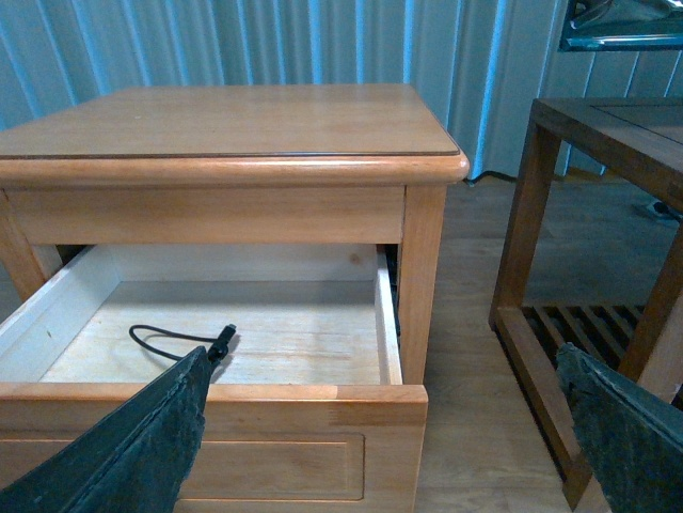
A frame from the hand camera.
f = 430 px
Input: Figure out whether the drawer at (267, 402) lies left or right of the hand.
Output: left
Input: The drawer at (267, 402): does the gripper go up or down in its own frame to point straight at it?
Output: down
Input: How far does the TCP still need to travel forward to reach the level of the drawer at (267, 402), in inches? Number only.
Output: 4.1
